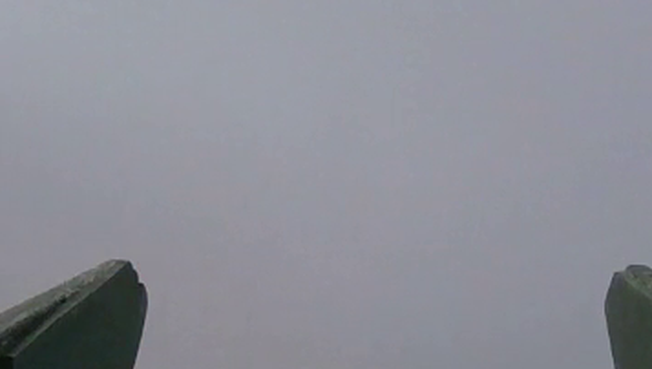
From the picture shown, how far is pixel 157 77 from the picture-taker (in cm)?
87.2

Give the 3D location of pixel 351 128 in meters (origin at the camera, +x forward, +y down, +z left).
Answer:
(0.834, -0.058, -0.029)

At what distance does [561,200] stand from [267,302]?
1.134 feet

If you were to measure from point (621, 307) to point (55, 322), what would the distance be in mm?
92

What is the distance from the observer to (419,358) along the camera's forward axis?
0.88m

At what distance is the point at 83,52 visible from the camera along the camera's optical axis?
0.89 meters

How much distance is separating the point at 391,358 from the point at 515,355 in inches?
5.43

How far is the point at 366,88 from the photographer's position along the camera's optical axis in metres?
0.82

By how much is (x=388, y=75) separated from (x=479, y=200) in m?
0.16

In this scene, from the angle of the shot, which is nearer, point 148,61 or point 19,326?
point 19,326

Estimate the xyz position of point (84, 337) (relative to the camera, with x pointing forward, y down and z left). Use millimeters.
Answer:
(127, 24, 37)

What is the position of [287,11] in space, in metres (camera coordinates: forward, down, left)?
(0.821, -0.177, 0.037)

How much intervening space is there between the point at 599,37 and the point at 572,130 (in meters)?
0.10

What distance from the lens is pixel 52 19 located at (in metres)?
0.89

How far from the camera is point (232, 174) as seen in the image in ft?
2.88

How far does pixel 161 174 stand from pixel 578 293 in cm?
47.1

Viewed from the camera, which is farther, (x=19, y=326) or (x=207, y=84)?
(x=207, y=84)

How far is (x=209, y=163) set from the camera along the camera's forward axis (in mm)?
882

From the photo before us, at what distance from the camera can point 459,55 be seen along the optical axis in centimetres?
78.9

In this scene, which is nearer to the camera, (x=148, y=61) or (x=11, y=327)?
(x=11, y=327)

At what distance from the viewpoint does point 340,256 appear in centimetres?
87.1
